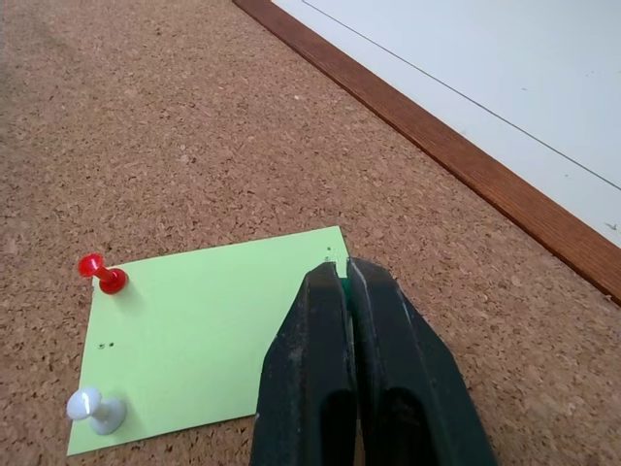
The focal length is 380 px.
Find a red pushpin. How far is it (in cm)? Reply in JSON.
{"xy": [97, 272], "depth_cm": 10.0}
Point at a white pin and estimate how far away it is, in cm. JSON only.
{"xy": [89, 409], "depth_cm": 8.3}
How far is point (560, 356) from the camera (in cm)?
10.0
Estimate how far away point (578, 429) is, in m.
0.090
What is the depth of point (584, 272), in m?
0.114
